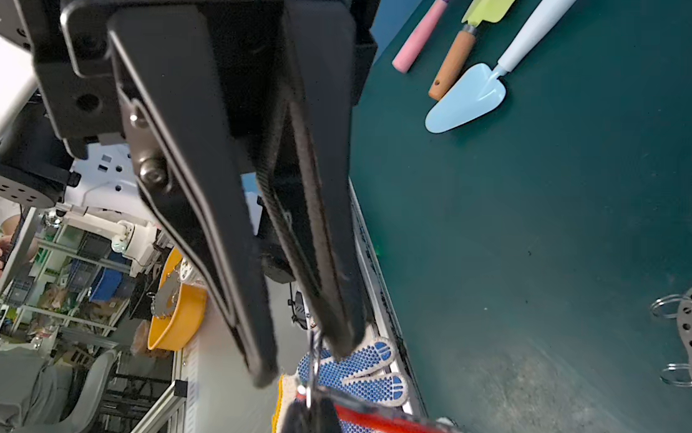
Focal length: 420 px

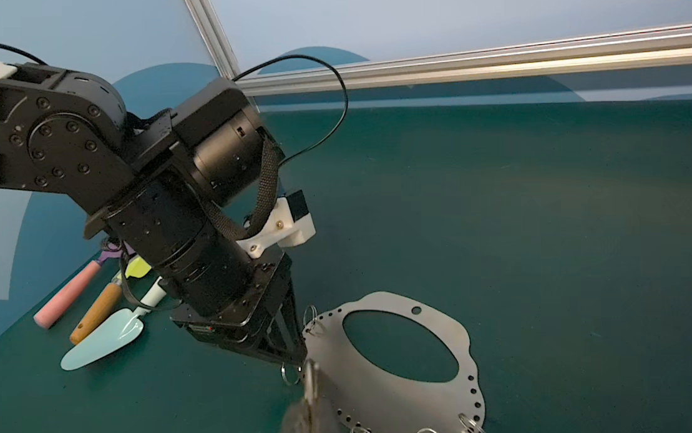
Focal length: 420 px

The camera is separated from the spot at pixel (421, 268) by 42.9 cm.
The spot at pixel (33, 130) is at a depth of 20.9 cm.
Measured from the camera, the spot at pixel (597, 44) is 46.4 cm away.
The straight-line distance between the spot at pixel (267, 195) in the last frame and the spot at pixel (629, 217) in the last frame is 31.8 cm.
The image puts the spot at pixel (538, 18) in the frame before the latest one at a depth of 42.5 cm.
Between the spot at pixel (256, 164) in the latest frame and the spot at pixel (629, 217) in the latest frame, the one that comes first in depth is the spot at pixel (256, 164) in the latest frame.
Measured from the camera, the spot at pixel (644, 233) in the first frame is 32.6 cm away.
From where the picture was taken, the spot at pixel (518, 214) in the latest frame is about 44.1 cm away.
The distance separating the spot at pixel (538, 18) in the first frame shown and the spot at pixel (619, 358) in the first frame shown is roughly 29.6 cm.
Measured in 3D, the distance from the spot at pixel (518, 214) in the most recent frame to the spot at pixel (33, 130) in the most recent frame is 41.3 cm.
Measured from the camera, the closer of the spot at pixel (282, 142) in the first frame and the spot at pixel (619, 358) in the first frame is the spot at pixel (282, 142) in the first frame.
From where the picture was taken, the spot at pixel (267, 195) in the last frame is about 29.4 cm away.
